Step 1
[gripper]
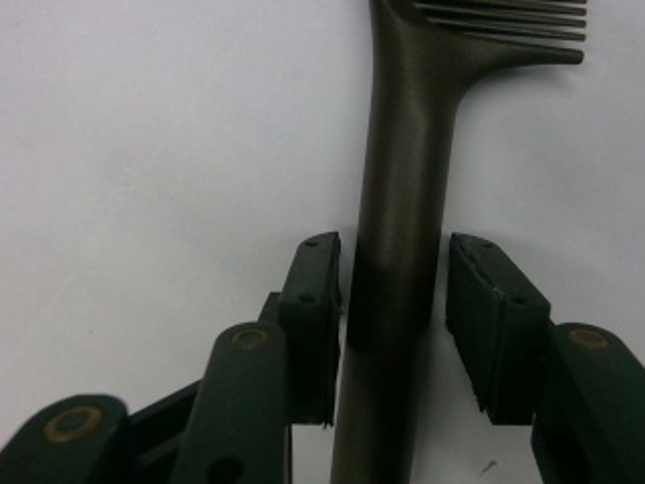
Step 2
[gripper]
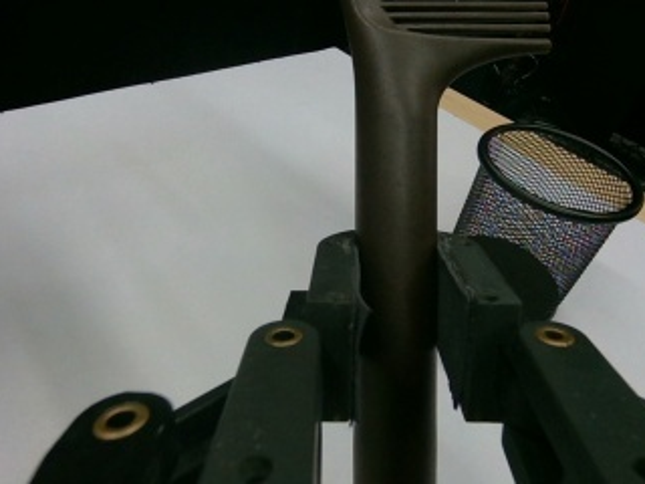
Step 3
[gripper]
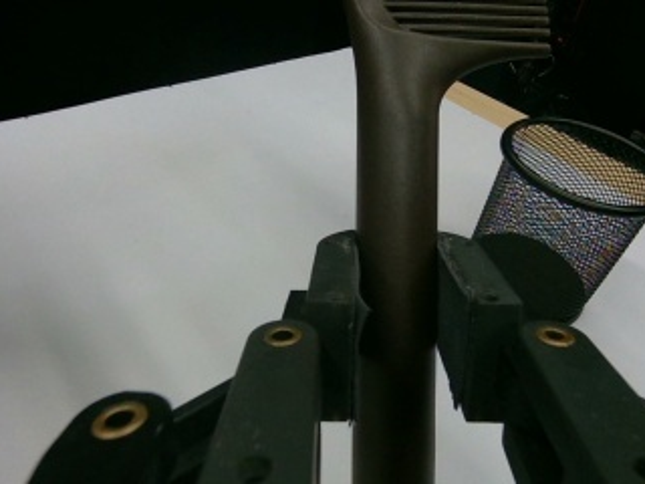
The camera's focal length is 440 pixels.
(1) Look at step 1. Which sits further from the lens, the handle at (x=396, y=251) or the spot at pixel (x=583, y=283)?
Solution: The spot at pixel (x=583, y=283), by depth.
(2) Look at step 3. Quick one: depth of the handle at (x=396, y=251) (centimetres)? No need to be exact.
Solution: Depth: 8 centimeters.
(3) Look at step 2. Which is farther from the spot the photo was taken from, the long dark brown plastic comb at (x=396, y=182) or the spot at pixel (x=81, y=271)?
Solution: It's the spot at pixel (x=81, y=271).
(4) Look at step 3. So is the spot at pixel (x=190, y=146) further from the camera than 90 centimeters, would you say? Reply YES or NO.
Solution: NO
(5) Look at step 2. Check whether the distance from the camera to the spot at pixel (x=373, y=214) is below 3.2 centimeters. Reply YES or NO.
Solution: NO
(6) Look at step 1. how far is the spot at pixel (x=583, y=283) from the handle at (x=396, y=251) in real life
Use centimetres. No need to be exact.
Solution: The distance is about 5 centimeters.
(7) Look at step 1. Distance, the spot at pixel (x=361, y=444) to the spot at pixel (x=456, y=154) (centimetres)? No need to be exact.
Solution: Close to 7 centimeters.
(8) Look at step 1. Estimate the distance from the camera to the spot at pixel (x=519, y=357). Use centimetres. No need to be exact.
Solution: 7 centimeters from the camera.
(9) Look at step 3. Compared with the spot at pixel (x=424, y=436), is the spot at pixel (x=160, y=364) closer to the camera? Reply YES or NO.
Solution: NO
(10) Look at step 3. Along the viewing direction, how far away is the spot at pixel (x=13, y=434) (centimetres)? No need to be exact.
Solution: Maybe 20 centimeters.
